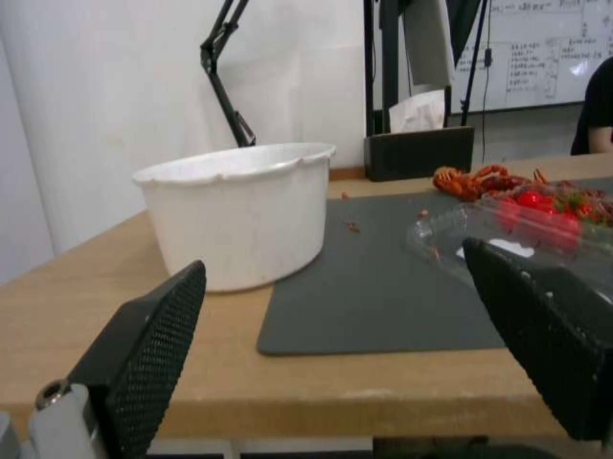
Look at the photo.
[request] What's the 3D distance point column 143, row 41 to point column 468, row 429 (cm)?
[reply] Around 92 cm, point to point.
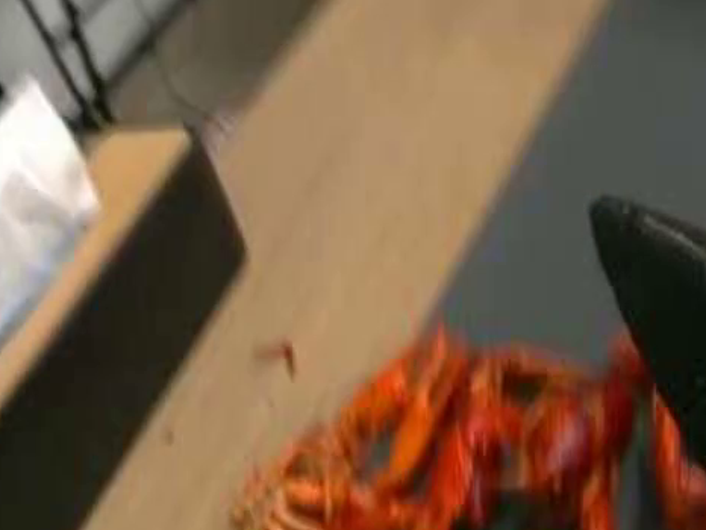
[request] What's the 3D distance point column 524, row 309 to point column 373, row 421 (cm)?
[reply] Around 9 cm, point to point.
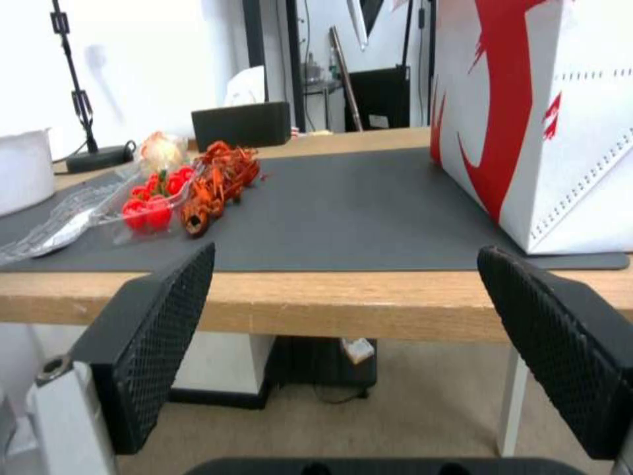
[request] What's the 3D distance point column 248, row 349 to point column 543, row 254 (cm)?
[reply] Around 105 cm, point to point.
